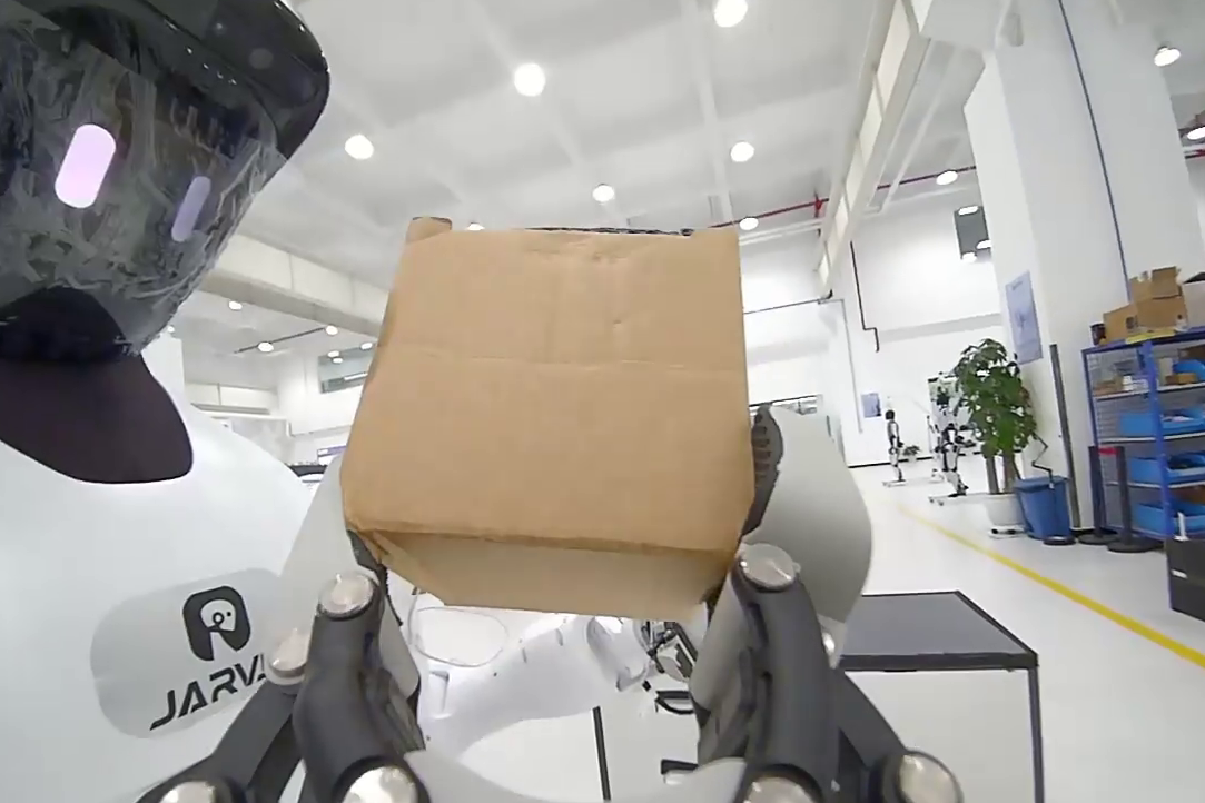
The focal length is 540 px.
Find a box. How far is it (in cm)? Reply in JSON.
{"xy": [545, 420], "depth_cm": 10.8}
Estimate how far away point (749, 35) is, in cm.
455.0
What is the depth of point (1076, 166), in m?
3.723
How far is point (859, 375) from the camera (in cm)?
678.9
